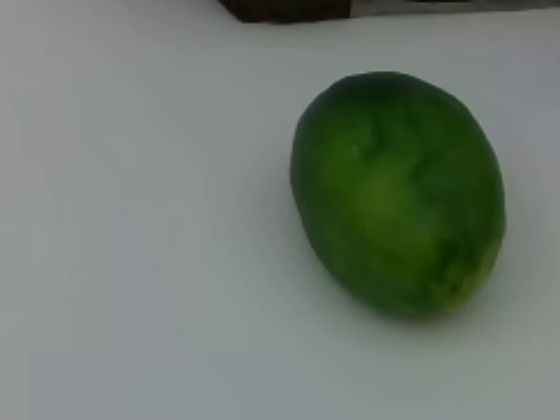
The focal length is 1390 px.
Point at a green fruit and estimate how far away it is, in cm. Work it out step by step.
Position in the image: (399, 192)
Edges: (397, 75), (397, 317)
Size in pixels = 317 - 75 = 242 px
Physical size ≈ 7.7 cm
Distance from the camera = focal length · physical size / size in pixels = 1390 · 7.7 / 242 = 44.2 cm
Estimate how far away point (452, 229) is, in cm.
42.0
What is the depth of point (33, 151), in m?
0.50
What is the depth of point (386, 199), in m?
0.42
